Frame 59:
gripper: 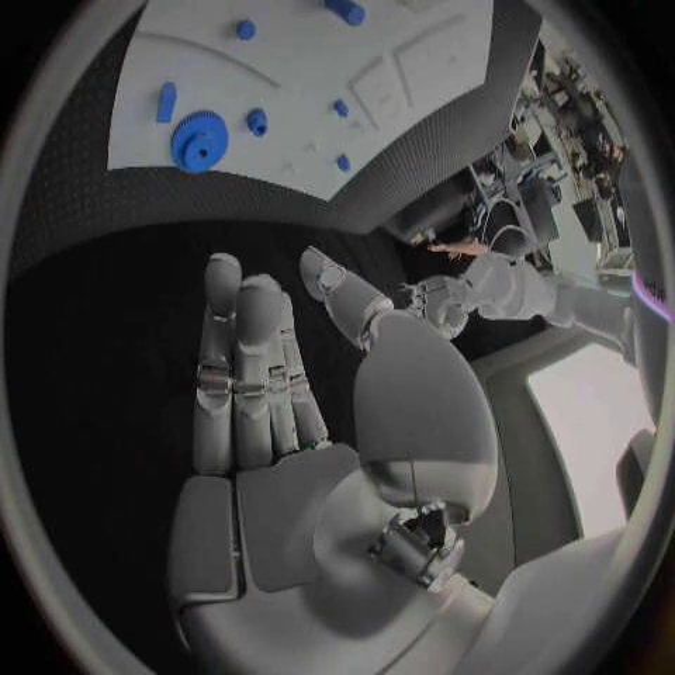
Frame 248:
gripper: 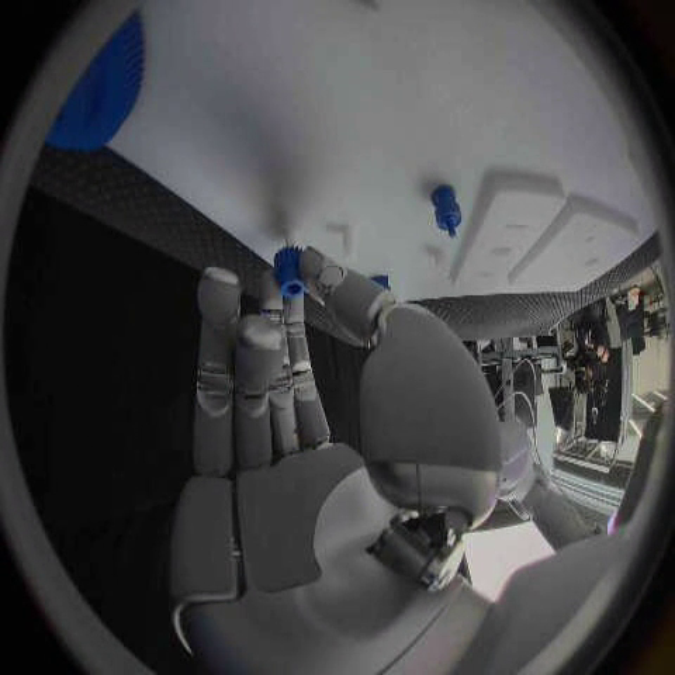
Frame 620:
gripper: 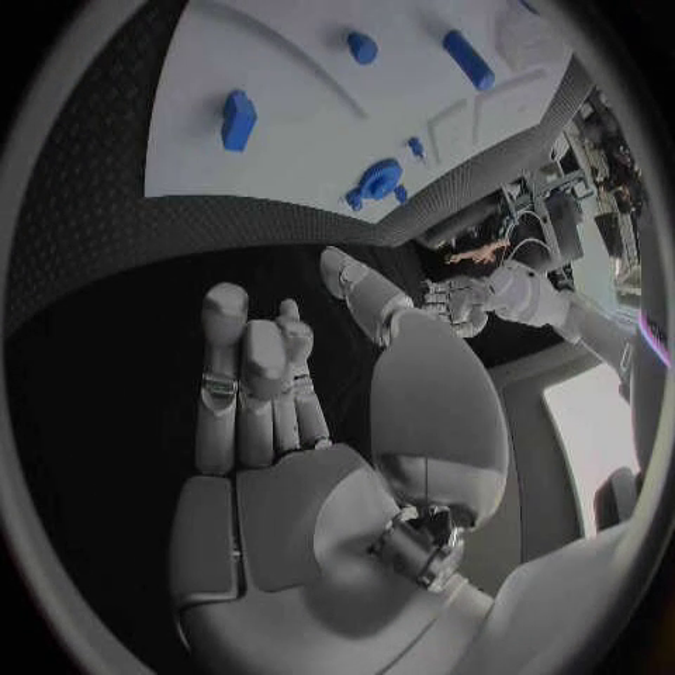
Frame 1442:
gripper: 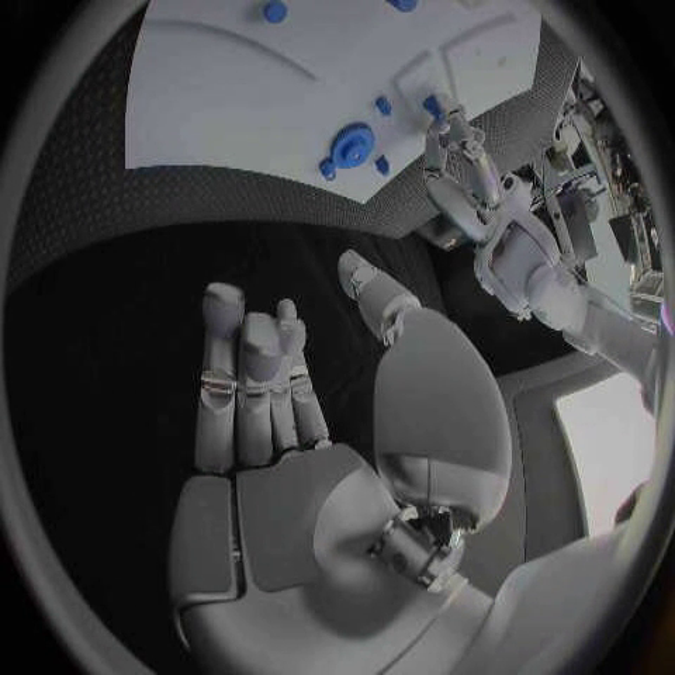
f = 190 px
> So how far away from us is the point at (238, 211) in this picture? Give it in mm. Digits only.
232
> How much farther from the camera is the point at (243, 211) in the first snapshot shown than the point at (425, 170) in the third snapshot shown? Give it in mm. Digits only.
41
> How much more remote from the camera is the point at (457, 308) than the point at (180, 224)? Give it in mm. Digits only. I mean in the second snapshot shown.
165
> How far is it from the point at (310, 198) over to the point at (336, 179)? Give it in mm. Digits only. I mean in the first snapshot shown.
66
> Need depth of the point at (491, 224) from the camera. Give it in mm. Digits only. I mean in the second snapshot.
85
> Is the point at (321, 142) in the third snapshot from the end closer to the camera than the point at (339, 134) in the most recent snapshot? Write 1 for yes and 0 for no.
1
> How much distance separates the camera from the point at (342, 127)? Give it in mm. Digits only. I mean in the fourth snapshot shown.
174
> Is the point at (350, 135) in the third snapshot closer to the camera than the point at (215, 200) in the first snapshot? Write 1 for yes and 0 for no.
1
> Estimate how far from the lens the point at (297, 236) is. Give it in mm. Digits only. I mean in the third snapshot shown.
296
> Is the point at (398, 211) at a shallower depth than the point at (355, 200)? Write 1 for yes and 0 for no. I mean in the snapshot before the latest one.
0
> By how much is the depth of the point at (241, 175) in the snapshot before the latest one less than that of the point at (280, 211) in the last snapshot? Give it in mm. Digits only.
162
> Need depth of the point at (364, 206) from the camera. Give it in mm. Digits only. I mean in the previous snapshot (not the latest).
296
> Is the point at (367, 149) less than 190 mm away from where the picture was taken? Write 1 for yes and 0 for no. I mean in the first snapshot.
0
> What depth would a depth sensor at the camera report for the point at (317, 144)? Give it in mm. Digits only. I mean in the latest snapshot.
186
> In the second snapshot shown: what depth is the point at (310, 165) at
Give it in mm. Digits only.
76
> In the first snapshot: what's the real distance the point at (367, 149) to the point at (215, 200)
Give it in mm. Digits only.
272
